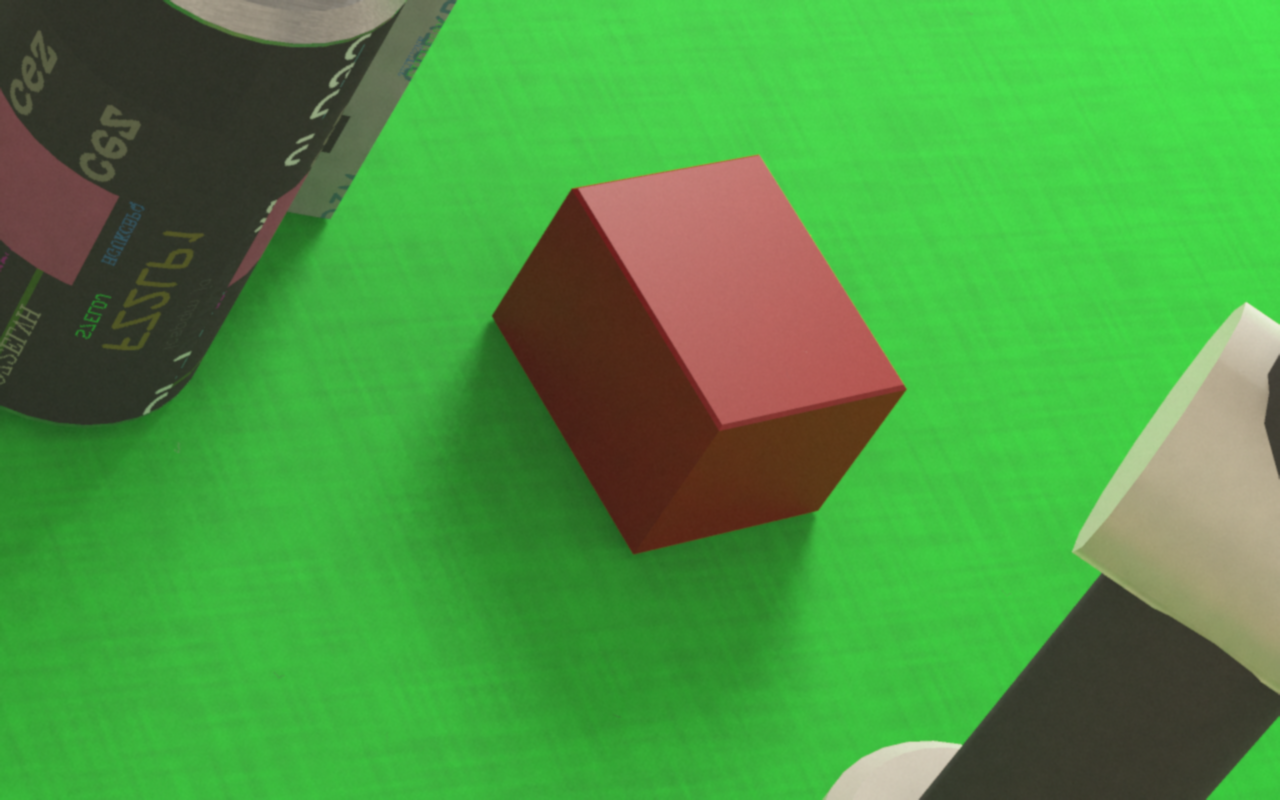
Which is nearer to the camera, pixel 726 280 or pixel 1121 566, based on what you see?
pixel 1121 566

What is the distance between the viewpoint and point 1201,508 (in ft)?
2.847

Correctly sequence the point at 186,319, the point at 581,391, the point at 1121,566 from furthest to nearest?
the point at 581,391 → the point at 186,319 → the point at 1121,566

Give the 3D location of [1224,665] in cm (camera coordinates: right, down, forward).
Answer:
(10.1, 4.6, 89.2)

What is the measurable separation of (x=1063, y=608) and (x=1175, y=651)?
0.183 metres

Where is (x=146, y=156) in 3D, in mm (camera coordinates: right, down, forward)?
(-89, -44, 933)

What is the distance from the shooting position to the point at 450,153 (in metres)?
1.085

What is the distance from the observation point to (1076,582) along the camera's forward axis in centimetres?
108.4

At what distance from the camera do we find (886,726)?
103.6 centimetres

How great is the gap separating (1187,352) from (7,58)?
0.314m

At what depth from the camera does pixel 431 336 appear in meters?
1.050

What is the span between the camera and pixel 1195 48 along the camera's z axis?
1209 millimetres

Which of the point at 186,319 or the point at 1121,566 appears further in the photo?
the point at 186,319

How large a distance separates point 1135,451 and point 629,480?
154 mm

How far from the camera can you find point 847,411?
103.0cm

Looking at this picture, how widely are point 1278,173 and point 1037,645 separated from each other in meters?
0.175

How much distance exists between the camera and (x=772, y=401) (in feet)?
3.334
